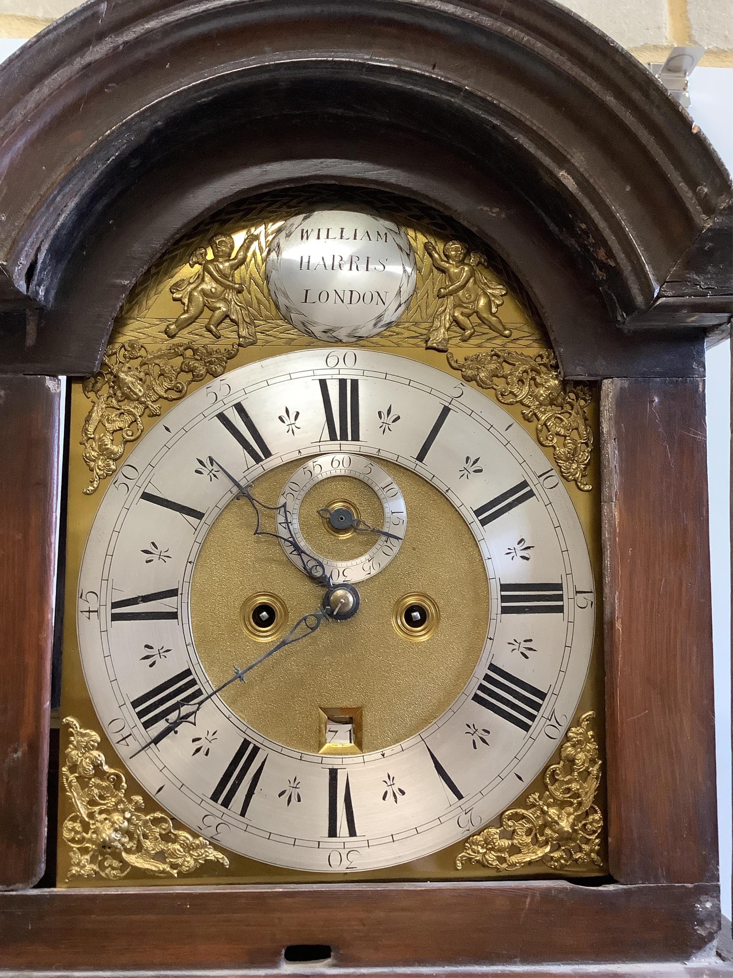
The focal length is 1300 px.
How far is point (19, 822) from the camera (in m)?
0.692
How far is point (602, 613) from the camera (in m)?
0.727
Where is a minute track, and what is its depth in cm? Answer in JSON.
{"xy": [446, 728], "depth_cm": 72.1}
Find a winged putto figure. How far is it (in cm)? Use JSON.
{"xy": [215, 289], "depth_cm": 73.8}
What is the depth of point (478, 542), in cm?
73.4
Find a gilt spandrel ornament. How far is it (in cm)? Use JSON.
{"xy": [118, 821], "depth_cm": 70.7}
